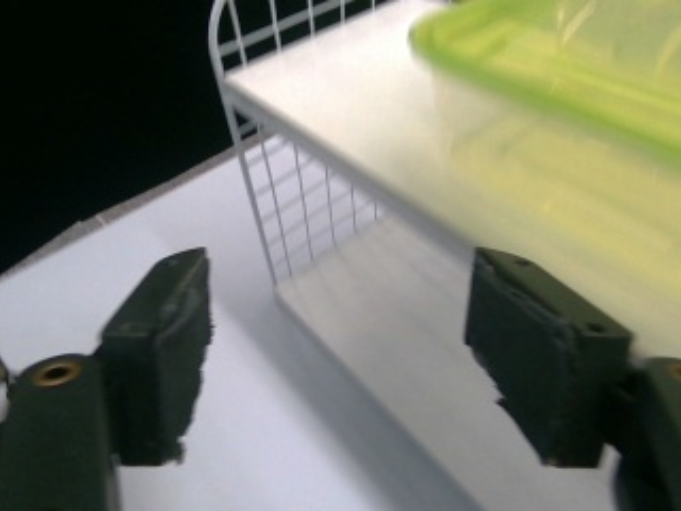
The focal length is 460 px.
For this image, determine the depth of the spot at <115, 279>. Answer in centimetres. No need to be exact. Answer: About 42 centimetres.
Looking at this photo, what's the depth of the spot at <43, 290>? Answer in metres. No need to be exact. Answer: Somewhere near 0.42 metres.
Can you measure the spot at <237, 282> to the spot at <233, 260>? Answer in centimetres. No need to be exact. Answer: Approximately 3 centimetres.
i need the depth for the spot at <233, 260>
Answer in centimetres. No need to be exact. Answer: Somewhere near 43 centimetres.
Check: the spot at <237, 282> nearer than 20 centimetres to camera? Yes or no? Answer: No
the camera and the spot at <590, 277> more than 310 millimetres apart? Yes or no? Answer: No
